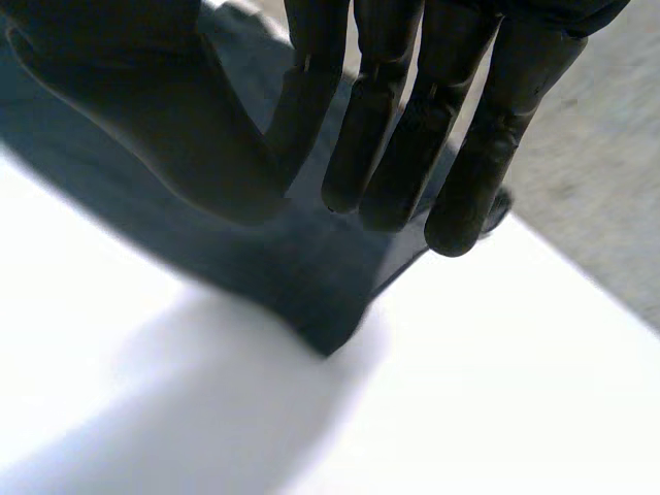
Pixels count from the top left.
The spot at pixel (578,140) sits 57.7 cm from the camera.
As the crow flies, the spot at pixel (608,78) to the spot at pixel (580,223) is 19.9 cm.
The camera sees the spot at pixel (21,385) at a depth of 14.4 cm.
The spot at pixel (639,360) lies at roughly 38.7 cm from the camera.
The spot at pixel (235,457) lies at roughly 15.8 cm from the camera.
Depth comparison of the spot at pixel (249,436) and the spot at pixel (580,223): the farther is the spot at pixel (580,223).
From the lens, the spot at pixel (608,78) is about 54.1 cm away.
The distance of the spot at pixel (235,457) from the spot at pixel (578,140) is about 62.1 cm.
